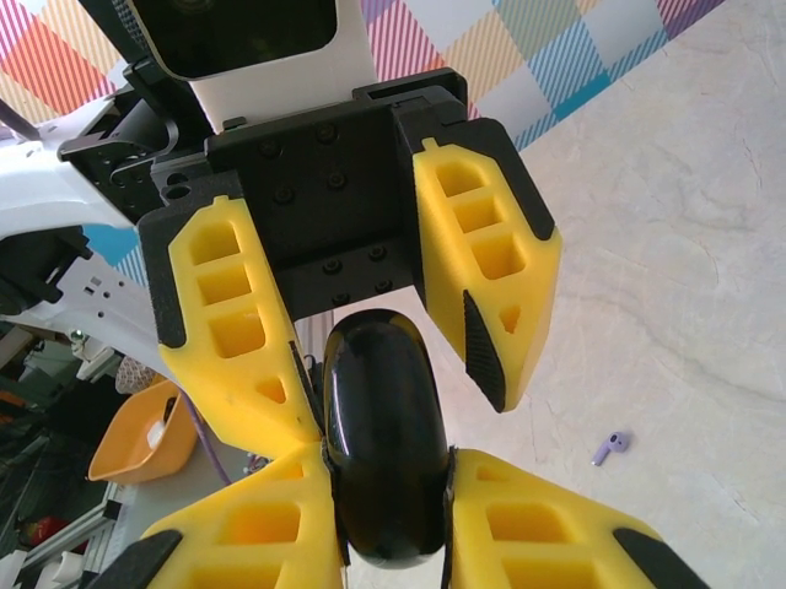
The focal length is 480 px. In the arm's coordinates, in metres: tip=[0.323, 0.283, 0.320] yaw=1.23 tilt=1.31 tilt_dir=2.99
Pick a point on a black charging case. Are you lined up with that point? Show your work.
Black charging case: pixel (381, 405)
Where the gripper would land if lowered vertically: (394, 478)
Error right in the picture ≈ 0.012 m (measured in the arm's xy plane; from this camera angle, the point appears left of the landing spot)
Error up in the picture ≈ 0.001 m
Picture right, in the arm's axes = (cos(yaw), sin(yaw)) = (cos(1.23), sin(1.23)) = (0.334, 0.942)
Picture up, in the arm's axes = (-sin(yaw), cos(yaw)) = (-0.942, 0.334)
Move = error right * picture right + error up * picture up = 0.012 * (0.334, 0.942) + 0.001 * (-0.942, 0.334) = (0.003, 0.012) m
New position = tip + move = (0.323, 0.283) + (0.003, 0.012) = (0.326, 0.295) m
Distance to move = sqrt(0.003^2 + 0.012^2) = 0.012 m
Lined up (within 0.02 m)? 0.012 < 0.02, so yes
